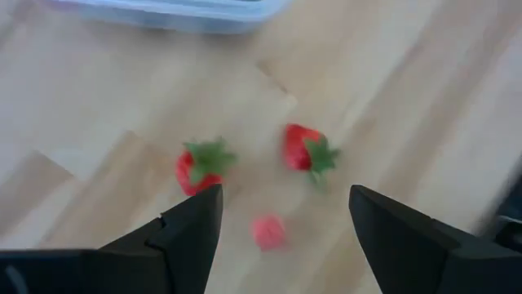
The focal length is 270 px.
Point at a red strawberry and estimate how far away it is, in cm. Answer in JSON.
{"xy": [204, 162], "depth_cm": 18.0}
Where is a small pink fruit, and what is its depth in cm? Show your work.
Location: (269, 235)
Endpoints: (263, 216), (273, 248)
Size in the image = √((273 - 263)² + (248 - 216)²) = 34 px
Real size ≈ 2.6 cm
Depth = focal length · real size / size in the image = 270 · 2.6 / 34 = 20.6 cm
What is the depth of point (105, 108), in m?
0.192
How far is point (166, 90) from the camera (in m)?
0.197
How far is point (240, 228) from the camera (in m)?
0.205
